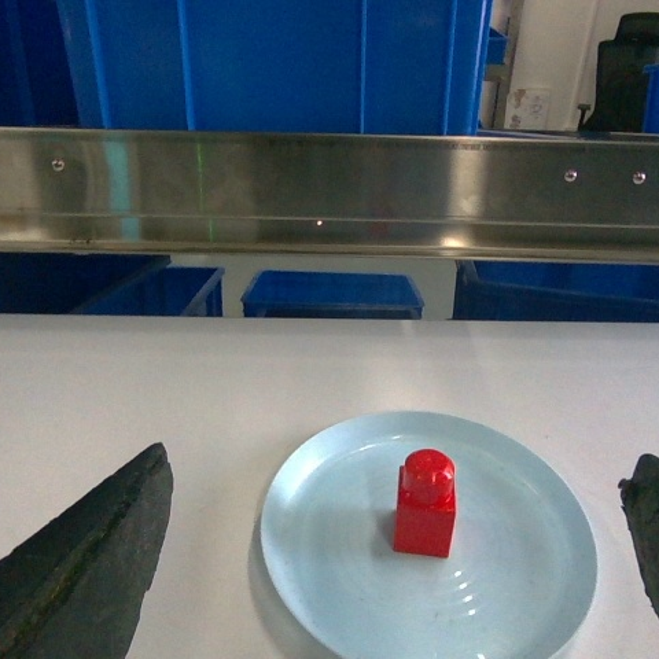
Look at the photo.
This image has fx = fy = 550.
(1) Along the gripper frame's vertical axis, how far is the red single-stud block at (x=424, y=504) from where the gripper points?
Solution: 15.0 centimeters down.
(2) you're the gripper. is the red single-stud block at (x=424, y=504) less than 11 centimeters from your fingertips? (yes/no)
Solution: No.
